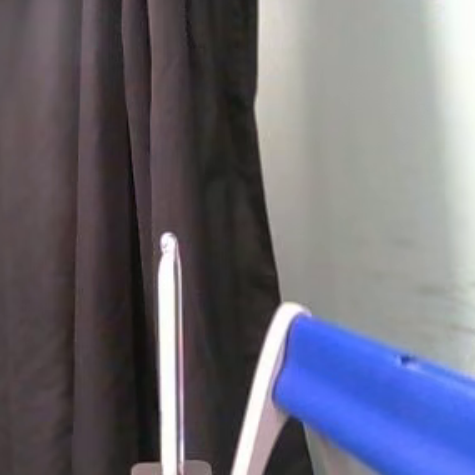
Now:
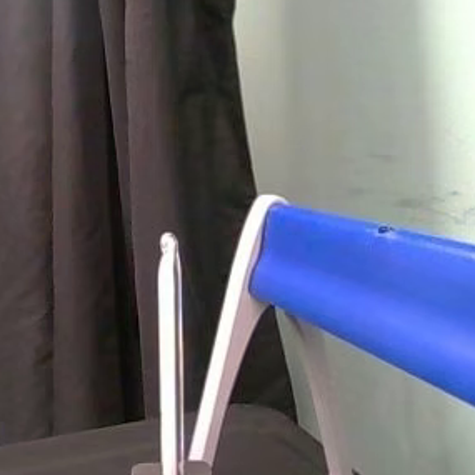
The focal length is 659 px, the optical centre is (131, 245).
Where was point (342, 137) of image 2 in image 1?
[362, 221]
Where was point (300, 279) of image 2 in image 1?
[324, 396]
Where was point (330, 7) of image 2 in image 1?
[349, 95]
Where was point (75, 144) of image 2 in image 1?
[99, 224]
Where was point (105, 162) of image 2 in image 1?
[128, 242]
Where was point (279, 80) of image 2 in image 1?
[299, 161]
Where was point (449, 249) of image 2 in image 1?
[471, 391]
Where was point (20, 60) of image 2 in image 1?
[47, 141]
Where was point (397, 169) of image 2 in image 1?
[417, 256]
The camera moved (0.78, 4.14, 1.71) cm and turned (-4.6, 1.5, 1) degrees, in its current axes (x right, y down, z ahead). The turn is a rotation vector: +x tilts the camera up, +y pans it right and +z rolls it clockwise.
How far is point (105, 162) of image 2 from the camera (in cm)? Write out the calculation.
Match in image 1: (128, 242)
Lens distortion: small
Corrected for the turn = (128, 242) rotated by (4.6, -1.5, -1) degrees = (110, 189)
Parallax in y = 189 - 162 = 27 px
Pixels from centre = 189 - 245 = -56 px
Depth = (focal length × move down - pixels from centre × move ahead) / parallax = (659 × 4.14 - (-56) × 1.71) / 27 = (2728.26 - (-95.76)) / 27 = 2824.02 / 27 = 104.6 cm
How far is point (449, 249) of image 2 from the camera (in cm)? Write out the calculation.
Match in image 1: (471, 391)
Lens distortion: small
Corrected for the turn = (471, 391) rotated by (4.6, -1.5, -1) degrees = (447, 329)
Parallax in y = 329 - 249 = 80 px
Pixels from centre = 329 - 245 = 84 px
Depth = (focal length × move down - pixels from centre × move ahead) / parallax = (659 × 4.14 - 84 × 1.71) / 80 = (2728.26 - 143.64) / 80 = 2584.62 / 80 = 32.3 cm
